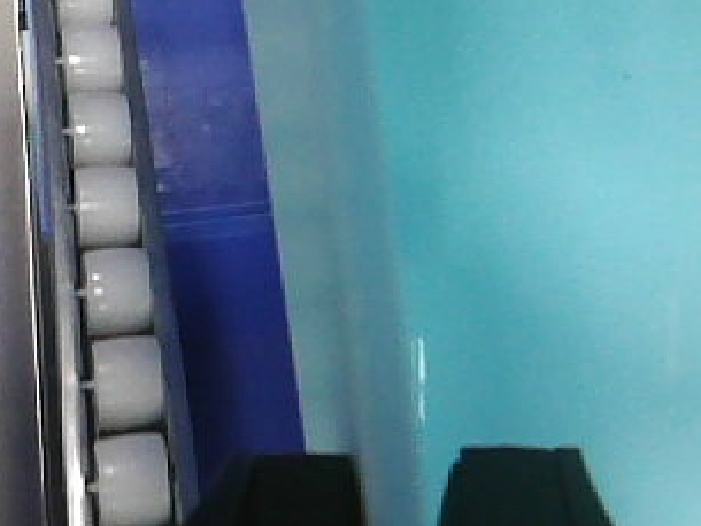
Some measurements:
Is pixel (145,175) less than 30 inches out from the lens? Answer yes or no.
Answer:
Yes.
From this vantage point, how far off is the roller track at (116,297)?
Answer:
Approximately 15.8 inches.
Estimate the camera's range to pixel (56,361).
Answer:
Approximately 15.6 inches.
